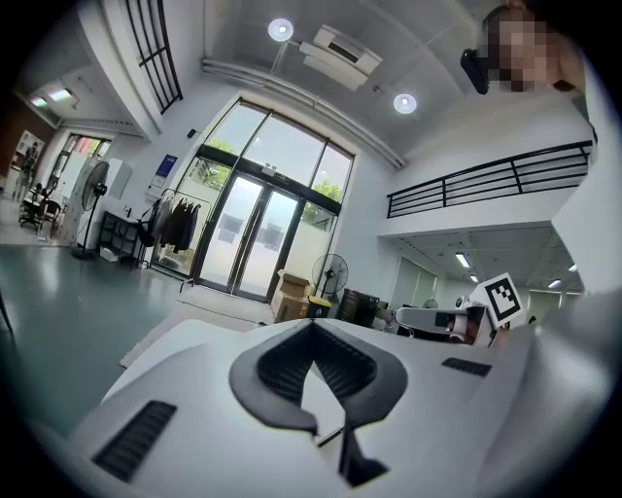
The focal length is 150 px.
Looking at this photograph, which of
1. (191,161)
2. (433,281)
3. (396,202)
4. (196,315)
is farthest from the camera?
(433,281)

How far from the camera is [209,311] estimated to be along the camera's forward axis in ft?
5.510

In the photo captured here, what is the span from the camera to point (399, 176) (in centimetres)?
373.9

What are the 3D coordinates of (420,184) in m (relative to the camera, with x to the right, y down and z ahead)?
(2.624, -1.561, 2.913)

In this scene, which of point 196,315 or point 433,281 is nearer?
point 196,315

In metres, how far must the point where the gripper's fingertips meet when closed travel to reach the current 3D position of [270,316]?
2.558

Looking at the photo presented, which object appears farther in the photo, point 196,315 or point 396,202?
point 396,202

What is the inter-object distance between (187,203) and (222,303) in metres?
1.756

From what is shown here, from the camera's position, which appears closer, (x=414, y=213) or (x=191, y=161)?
(x=191, y=161)

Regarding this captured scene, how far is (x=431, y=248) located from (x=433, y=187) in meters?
2.023

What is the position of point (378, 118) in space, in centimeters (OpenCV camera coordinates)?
(201.9, -395.1, 334.1)

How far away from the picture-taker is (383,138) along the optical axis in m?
3.744

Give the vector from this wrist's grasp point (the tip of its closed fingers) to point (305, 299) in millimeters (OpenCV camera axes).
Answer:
(-113, 830, 2387)

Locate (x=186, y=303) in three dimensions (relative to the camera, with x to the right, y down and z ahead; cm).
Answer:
(-170.1, 74.9, 156.8)

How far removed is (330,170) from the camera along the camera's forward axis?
351.0cm

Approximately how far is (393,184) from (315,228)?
2882 millimetres

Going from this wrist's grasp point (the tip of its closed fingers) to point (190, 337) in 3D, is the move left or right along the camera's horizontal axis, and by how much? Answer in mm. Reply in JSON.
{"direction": "left", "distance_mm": 329}

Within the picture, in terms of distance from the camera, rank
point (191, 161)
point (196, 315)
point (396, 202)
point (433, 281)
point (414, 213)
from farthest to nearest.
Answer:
point (433, 281) > point (396, 202) > point (414, 213) > point (191, 161) > point (196, 315)

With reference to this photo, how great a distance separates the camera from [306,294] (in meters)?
2.698

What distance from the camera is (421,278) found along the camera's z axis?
14.874 feet

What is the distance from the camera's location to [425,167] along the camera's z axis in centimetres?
295.6

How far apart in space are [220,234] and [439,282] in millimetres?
7666

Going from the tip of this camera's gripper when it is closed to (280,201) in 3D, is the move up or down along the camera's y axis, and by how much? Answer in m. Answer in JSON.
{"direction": "up", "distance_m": 1.062}

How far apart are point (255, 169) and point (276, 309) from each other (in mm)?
2762

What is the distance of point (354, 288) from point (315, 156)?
340.3 centimetres

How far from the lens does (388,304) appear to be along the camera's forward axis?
3.807m

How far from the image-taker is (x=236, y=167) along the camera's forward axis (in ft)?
8.536
